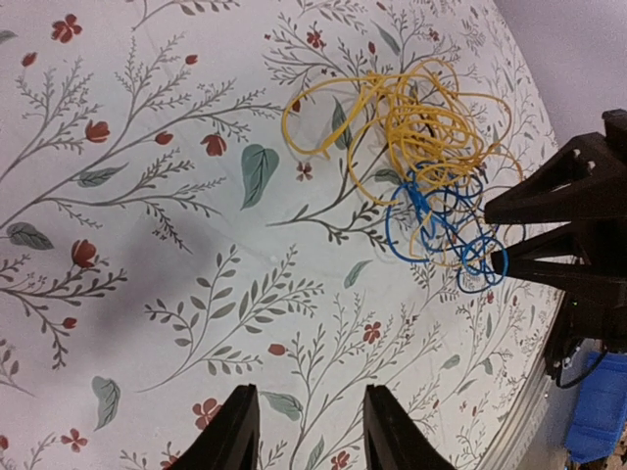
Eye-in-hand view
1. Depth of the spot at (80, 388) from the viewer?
11.1cm
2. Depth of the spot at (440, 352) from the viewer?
22.6cm
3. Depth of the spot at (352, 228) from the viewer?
18.9cm
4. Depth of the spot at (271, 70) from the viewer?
16.7cm
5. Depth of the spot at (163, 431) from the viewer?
12.8cm
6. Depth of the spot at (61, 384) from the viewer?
10.7cm
